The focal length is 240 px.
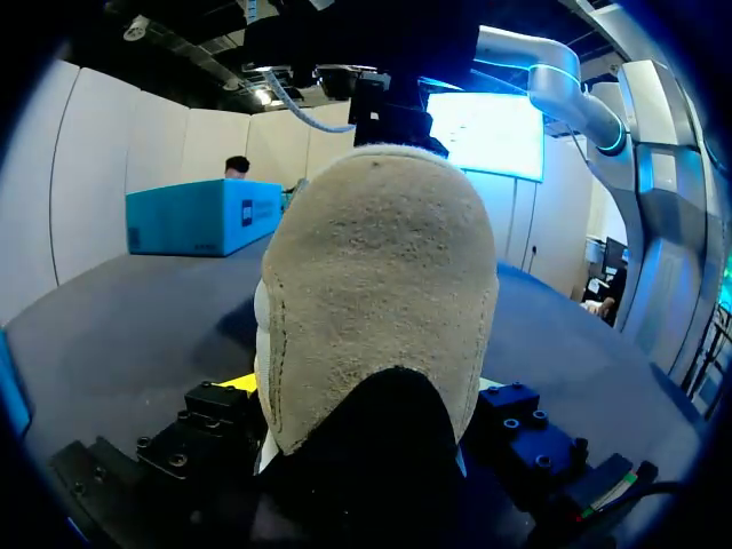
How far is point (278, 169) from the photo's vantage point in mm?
2320

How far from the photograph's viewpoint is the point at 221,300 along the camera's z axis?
0.230 metres

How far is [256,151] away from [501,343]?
291.5 centimetres

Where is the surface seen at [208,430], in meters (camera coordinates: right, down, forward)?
(-0.046, 0.045, 0.050)

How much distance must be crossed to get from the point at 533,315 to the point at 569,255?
2643mm

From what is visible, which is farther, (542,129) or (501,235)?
(501,235)

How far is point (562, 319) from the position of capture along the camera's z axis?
25.2 cm

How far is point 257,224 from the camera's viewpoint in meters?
0.524

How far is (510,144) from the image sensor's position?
4.060ft

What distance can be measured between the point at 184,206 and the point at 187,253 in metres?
0.090

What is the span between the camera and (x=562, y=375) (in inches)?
5.71

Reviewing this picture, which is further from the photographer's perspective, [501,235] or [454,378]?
[501,235]

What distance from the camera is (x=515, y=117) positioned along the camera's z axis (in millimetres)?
1141

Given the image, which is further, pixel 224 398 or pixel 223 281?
pixel 223 281

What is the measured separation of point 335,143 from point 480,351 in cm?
249.9

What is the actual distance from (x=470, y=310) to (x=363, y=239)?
3.3 cm

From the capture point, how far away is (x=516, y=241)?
6.779 ft

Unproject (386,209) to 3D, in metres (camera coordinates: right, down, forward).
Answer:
(0.005, -0.015, 0.051)

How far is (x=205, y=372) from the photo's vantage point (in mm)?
130

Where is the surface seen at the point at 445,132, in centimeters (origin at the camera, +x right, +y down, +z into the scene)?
(61.6, -111.8, 150.4)

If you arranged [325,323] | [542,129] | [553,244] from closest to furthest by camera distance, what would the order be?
[325,323] < [542,129] < [553,244]

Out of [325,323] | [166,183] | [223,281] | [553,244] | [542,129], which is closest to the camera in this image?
[325,323]

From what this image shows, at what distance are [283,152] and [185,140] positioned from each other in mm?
1104
